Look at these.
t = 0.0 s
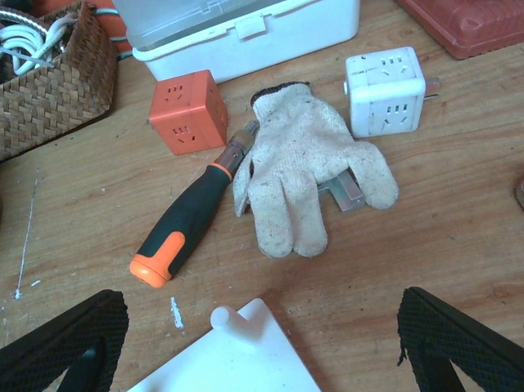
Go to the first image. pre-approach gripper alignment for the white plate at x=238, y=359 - Left 2 centimetres and down 12 centimetres.
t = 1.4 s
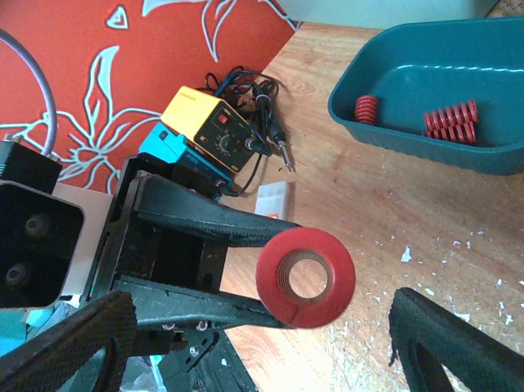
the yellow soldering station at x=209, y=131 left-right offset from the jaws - Left 9 centimetres.
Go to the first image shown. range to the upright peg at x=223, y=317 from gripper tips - 8 centimetres.
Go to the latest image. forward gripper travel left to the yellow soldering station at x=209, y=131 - 42 centimetres.
